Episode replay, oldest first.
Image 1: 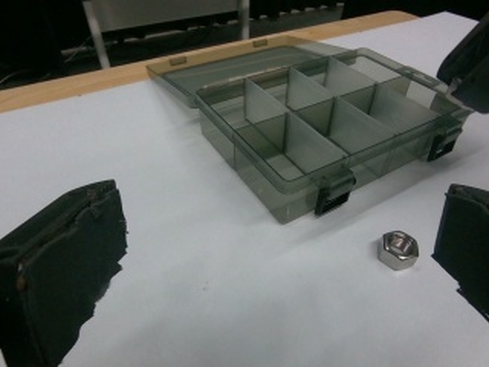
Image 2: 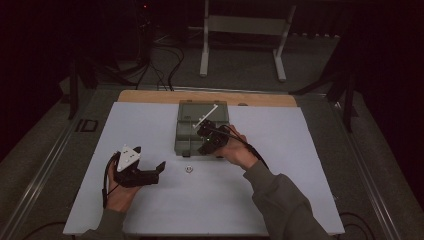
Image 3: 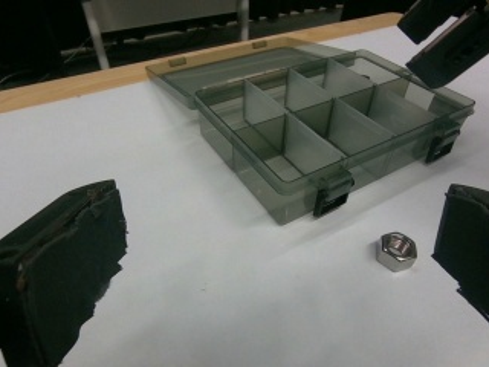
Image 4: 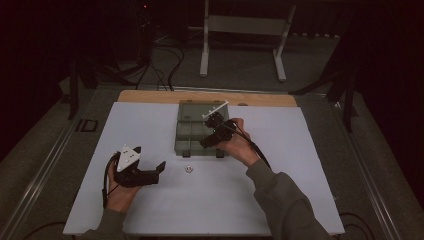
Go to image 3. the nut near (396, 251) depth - 198 mm
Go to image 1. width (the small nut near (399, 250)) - 23 mm
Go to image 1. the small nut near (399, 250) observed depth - 197 mm
